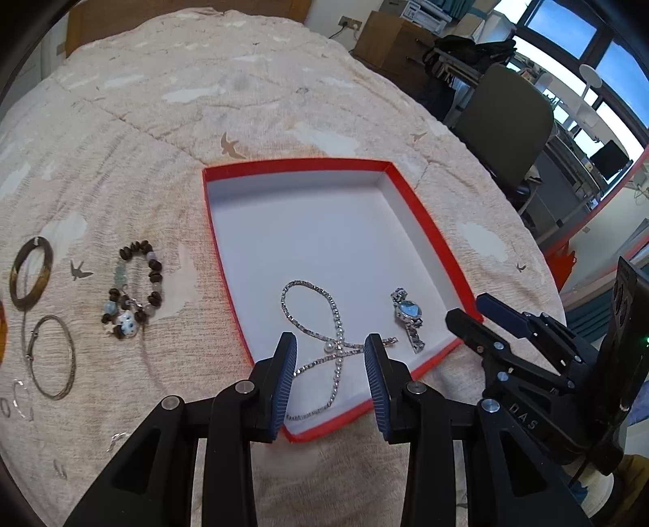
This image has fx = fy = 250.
Query: Which is closer: the spot at pixel column 374, row 266, the spot at pixel column 492, row 245?
Result: the spot at pixel column 374, row 266
Query: Any idea how far the spot at pixel column 374, row 266 is from the spot at pixel column 155, row 185, in cm?
Result: 23 cm
Query: nearer the camera? the spot at pixel column 155, row 185 or the spot at pixel column 470, row 327
Result: the spot at pixel column 470, row 327
Query: Camera-to-spot at pixel column 269, row 378 range, in cm?
Result: 8 cm
Query: distance from camera to the spot at pixel column 270, row 131, in cm?
Result: 28 cm
Query: the depth at the spot at pixel column 243, row 316, in cm?
Result: 17 cm
